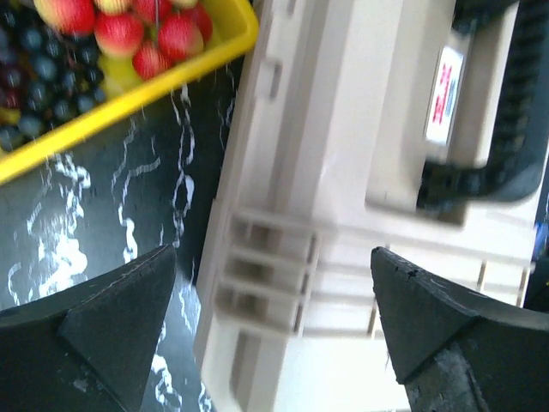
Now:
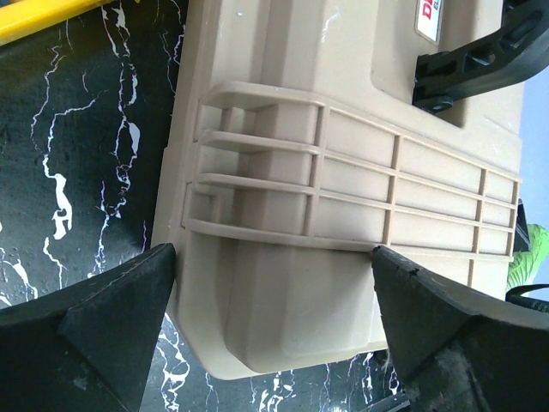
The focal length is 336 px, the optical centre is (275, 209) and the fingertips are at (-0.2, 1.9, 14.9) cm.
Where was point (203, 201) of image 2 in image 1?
[225, 292]
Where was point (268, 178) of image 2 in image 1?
[271, 287]
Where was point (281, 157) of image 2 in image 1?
[281, 273]
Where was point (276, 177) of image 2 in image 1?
[277, 287]
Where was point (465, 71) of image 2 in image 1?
[457, 189]
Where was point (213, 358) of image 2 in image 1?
[224, 408]
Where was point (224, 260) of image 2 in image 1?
[237, 337]
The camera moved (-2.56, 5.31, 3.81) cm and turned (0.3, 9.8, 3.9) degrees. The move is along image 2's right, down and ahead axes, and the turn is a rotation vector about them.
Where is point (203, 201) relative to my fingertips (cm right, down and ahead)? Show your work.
Same point in image 1: (225, 292)
Lens distortion: small
Without the rotation = (225, 292) rotated by (-0.3, -9.8, -3.9) degrees = (170, 303)
Disparity in y = 303 - 201 = 102 px
Pixels from centre = 303 - 209 = 94 px
Depth = (focal length * move down - pixels from centre * move ahead) / disparity = (336 * 5.31 - 94 * 3.81) / 102 = (1784.16 - 358.14) / 102 = 1426.02 / 102 = 14.0 cm
Right of the camera = (x - centre x) * depth / focal length = (203 - 275) * 14.0 / 336 = -3.0 cm
Down from the camera = (y - centre y) * depth / focal length = (201 - 209) * 14.0 / 336 = -0.3 cm
From the fingertips = (right, down, depth) - fingertips = (-3.0, -0.3, 14.0) - (-0.2, 1.9, 14.9) = (-2.8, -2.2, -0.9) cm
Is that point where the fingertips would close? no
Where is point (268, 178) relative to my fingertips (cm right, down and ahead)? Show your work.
Same point in image 1: (271, 287)
Lens distortion: small
Without the rotation = (271, 287) rotated by (-0.3, -9.8, -3.9) degrees = (218, 292)
Disparity in y = 292 - 178 = 114 px
Pixels from centre = 292 - 209 = 83 px
Depth = (focal length * move down - pixels from centre * move ahead) / disparity = (336 * 5.31 - 83 * 3.81) / 114 = (1784.16 - 316.23) / 114 = 1467.93 / 114 = 12.9 cm
Right of the camera = (x - centre x) * depth / focal length = (268 - 275) * 12.9 / 336 = -0.3 cm
Down from the camera = (y - centre y) * depth / focal length = (178 - 209) * 12.9 / 336 = -1.2 cm
From the fingertips = (right, down, depth) - fingertips = (-0.3, -1.2, 12.9) - (-0.2, 1.9, 14.9) = (-0.1, -3.1, -2.0) cm
Is that point where the fingertips would close? no
